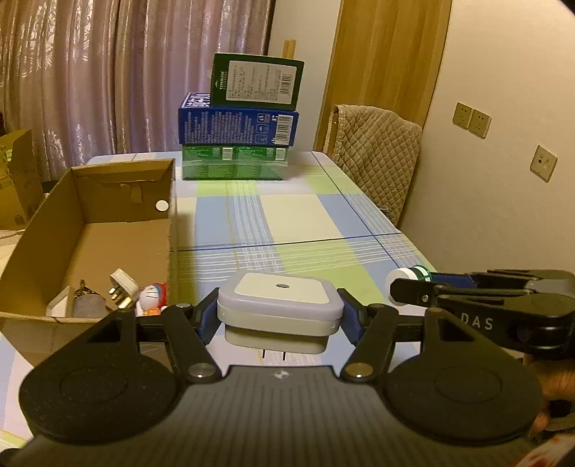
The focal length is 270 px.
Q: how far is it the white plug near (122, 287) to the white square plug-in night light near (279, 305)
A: around 297 millimetres
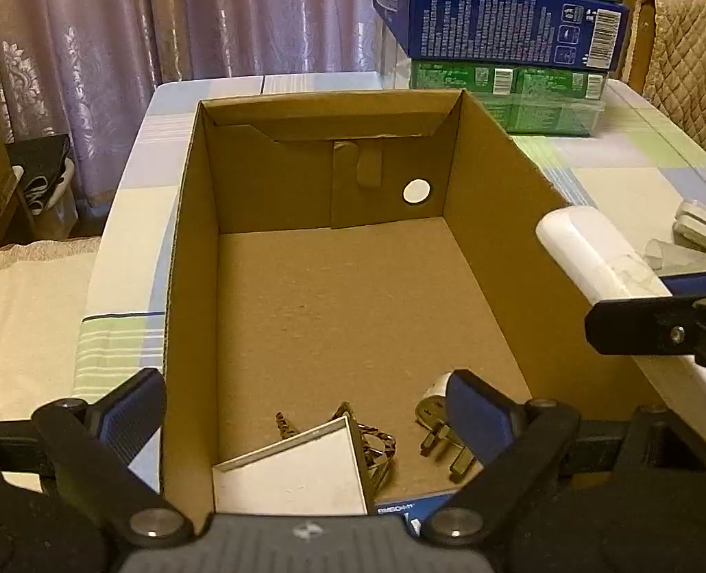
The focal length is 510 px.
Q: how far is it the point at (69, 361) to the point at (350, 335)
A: around 490 millimetres
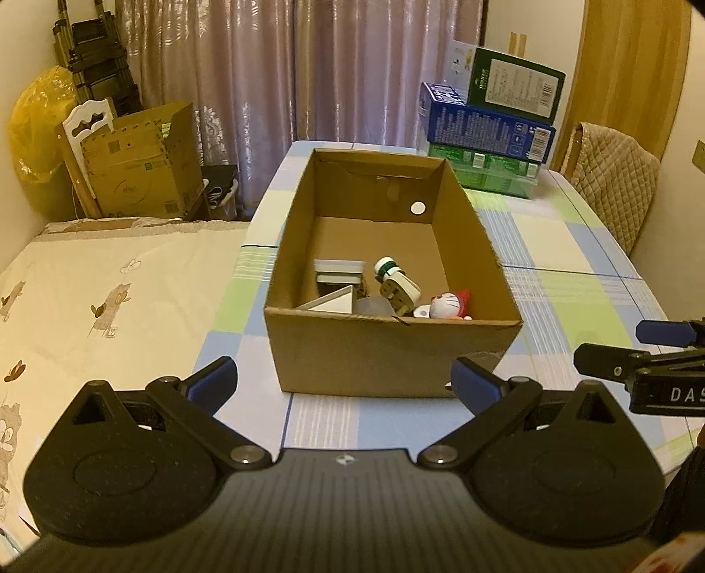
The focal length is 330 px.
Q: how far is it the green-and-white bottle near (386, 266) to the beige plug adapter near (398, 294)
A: around 56 millimetres
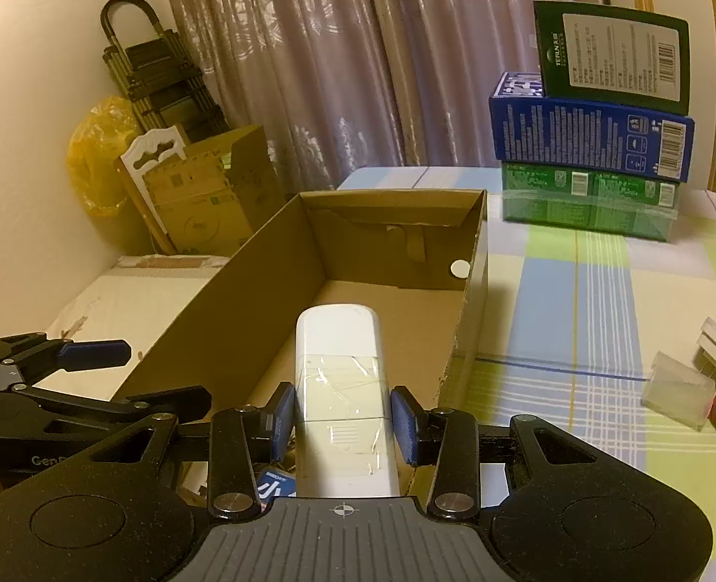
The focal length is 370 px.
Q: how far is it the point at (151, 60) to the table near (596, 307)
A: around 1964 millimetres
